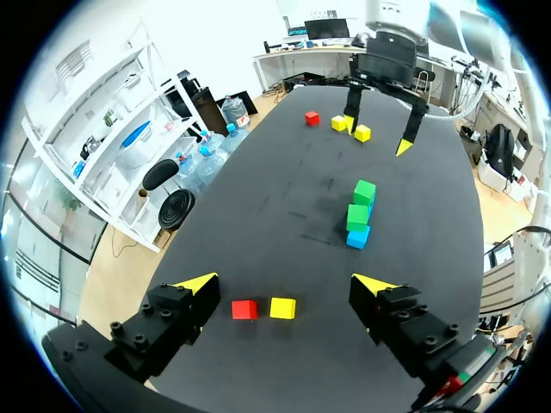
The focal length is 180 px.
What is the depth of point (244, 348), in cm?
22.7
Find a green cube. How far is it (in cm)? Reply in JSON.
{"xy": [356, 218], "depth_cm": 24.4}
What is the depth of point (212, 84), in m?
1.803
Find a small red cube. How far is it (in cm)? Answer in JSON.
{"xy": [245, 309], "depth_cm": 23.8}
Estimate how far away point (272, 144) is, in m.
0.478
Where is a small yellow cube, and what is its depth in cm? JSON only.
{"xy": [362, 133], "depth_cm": 38.4}
